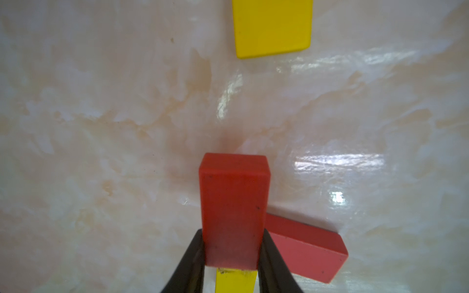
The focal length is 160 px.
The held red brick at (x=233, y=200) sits 0.036 m from the gripper's fingertips.
